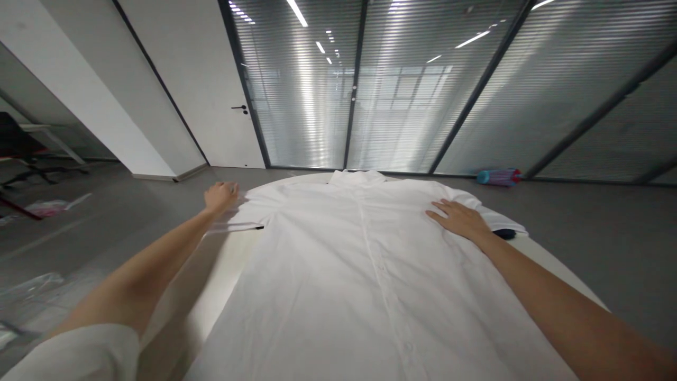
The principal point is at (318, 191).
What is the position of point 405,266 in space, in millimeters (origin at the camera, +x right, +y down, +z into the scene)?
(160, 184, 308)

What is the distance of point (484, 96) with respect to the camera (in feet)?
6.351

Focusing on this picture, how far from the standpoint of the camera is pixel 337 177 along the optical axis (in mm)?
589

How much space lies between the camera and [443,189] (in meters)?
0.507

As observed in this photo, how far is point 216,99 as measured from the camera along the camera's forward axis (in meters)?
1.815

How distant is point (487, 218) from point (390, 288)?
1.180 feet

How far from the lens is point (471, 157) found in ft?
6.614

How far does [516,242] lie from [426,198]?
0.214 m

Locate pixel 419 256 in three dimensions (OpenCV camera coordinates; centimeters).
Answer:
(19.8, 17.1, 33.0)

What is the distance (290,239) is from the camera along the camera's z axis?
1.189 feet

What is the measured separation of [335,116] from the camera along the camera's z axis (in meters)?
4.824

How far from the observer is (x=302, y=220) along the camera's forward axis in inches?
16.22

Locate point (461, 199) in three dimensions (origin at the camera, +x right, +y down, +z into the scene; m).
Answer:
(0.412, 0.034, 0.485)

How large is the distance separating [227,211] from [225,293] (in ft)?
0.878

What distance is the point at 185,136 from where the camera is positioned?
85.48 inches

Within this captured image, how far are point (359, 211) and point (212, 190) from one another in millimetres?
415
